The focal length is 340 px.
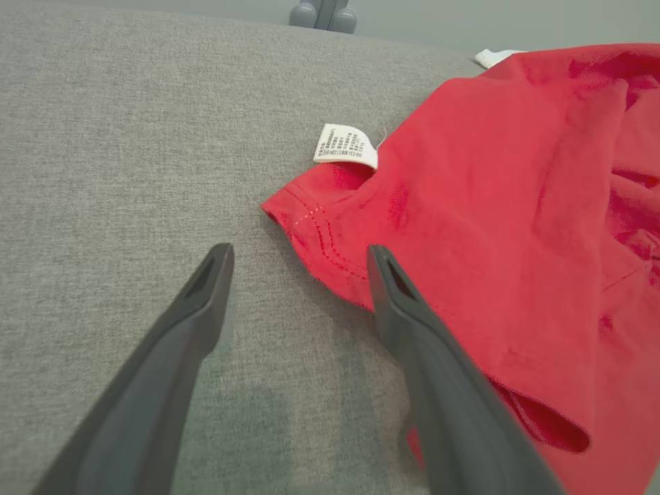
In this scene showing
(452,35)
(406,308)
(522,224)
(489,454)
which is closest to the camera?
(489,454)

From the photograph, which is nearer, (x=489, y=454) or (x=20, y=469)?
(x=489, y=454)

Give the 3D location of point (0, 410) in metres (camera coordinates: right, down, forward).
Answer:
(-0.103, 0.052, 0.091)

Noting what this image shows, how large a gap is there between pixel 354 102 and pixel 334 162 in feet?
0.243

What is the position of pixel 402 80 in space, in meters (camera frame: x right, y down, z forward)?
(0.051, -0.119, 0.241)

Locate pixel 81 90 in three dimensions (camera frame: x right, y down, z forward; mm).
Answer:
(-125, -80, 151)

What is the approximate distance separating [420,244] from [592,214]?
0.102 metres

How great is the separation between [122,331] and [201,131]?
103 millimetres

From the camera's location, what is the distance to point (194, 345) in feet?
0.236

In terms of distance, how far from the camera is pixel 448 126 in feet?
0.657

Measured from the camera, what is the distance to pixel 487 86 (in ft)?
0.748

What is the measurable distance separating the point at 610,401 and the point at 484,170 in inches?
4.59

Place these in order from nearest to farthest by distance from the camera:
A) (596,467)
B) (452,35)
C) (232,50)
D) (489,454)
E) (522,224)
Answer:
(489,454)
(596,467)
(522,224)
(232,50)
(452,35)

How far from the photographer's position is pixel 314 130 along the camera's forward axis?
7.36 inches

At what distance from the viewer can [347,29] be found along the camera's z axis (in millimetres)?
531

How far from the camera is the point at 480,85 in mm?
227

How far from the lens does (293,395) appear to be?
0.123m

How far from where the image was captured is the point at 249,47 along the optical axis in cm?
21.0

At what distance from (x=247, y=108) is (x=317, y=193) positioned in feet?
0.252

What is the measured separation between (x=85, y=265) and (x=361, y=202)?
0.113m

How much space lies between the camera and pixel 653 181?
22.7cm

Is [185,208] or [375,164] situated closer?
[185,208]
